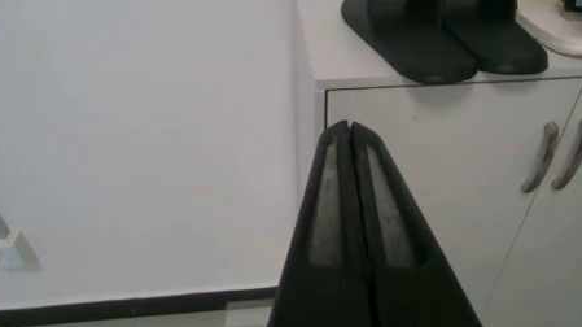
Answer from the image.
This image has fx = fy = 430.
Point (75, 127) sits 71.1 centimeters from the camera.
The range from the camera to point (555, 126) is 41.0 centimeters.
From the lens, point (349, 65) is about 36.4 centimeters away.
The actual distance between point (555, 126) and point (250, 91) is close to 44.4 centimeters.
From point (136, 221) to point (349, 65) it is 63.5 centimeters.
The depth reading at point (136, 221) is 85.2 centimeters.
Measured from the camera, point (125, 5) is 60.1 centimeters away.
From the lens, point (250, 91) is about 69.2 centimeters away.
